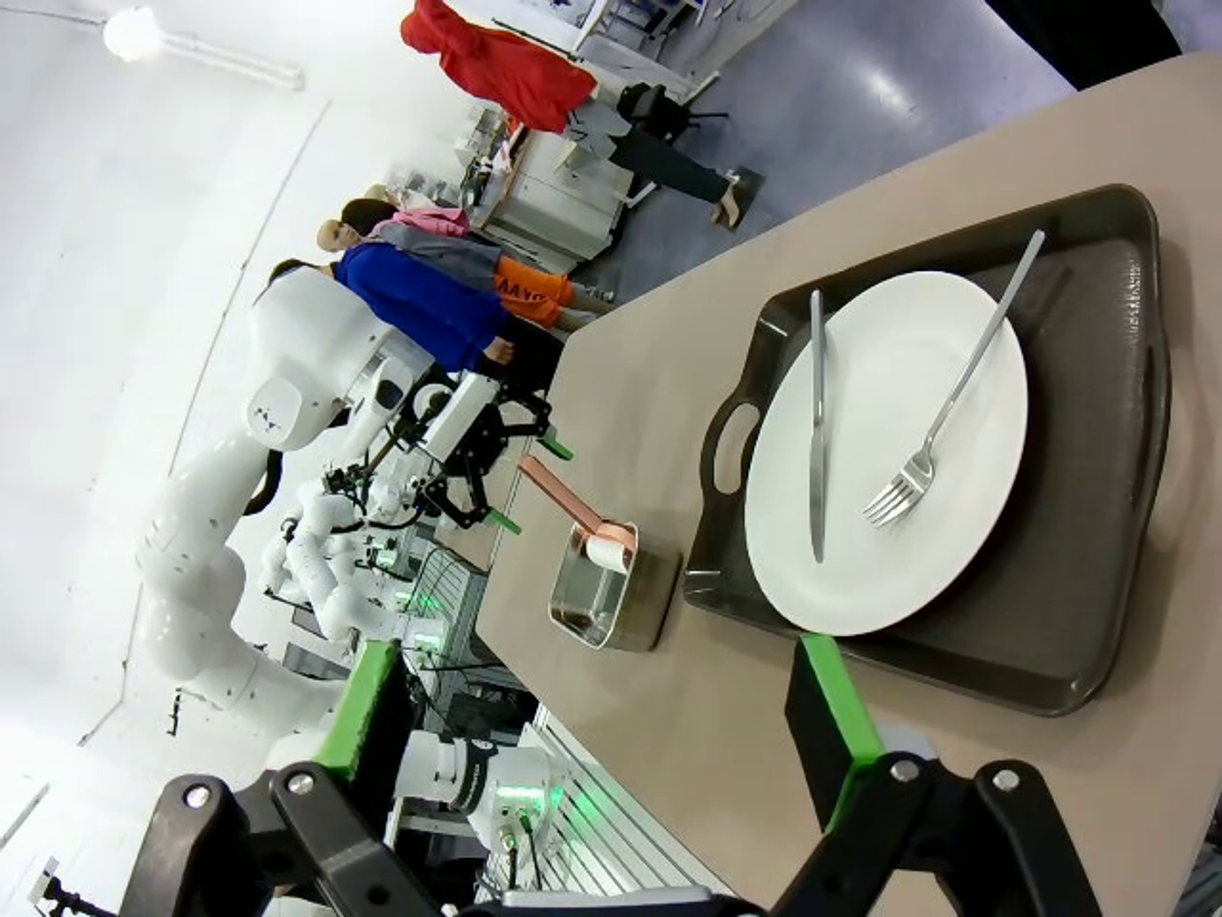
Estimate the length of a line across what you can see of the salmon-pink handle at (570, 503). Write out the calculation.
Physical size ≈ 10.5 cm
Opposite edges: (522, 459), (598, 528)
Size in the image = √((598 − 522)² + (528 − 459)²) = 103 px
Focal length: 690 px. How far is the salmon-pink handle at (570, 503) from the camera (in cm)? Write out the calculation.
Distance from the camera = focal length × physical size ÷ size in the image = 690 × 10.5 ÷ 103 = 70.3 cm
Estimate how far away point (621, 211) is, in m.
4.118
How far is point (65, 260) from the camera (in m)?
3.558
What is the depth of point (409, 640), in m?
2.098
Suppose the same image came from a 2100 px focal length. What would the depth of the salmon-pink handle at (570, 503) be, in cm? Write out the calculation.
Distance from the camera = focal length × physical size ÷ size in the image = 2100 × 10.5 ÷ 103 = 214.1 cm
